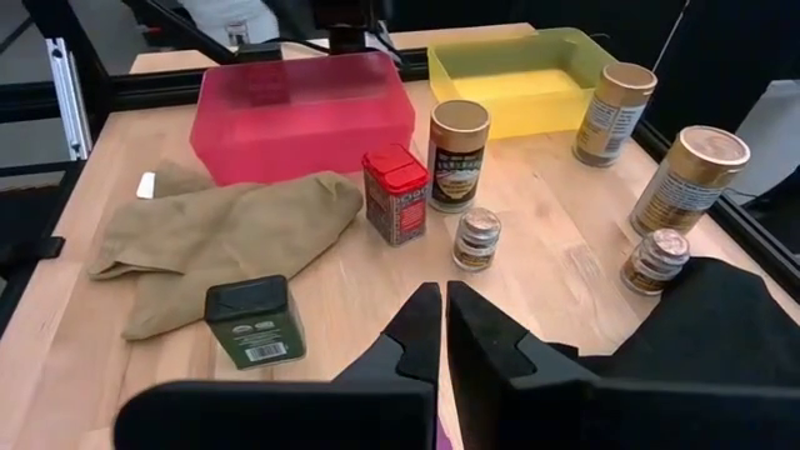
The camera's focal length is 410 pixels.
Estimate the distance from the camera to the red box seen at (295,114). Measure in cm. Roughly is fine. Digits only.

59

Sanity check: how long is the red-lidded spice box seen at (395,174) really? Measure in cm. Roughly is fine. Digits only.

10

Need depth of the red-lidded spice box seen at (395,174) from the camera. Measure in cm. Roughly is fine. Digits only.

38

